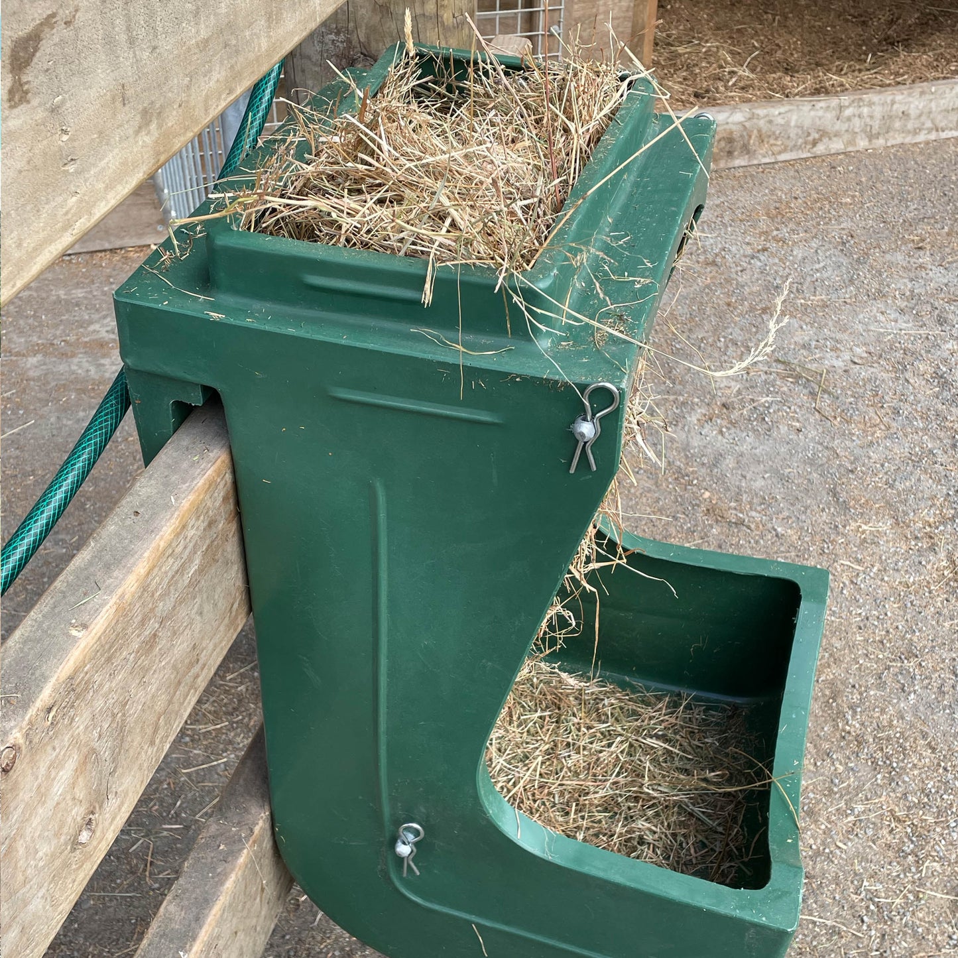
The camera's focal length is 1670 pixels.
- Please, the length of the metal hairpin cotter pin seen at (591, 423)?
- Around 5.2 cm
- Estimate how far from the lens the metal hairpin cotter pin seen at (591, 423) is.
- Around 91.9 cm
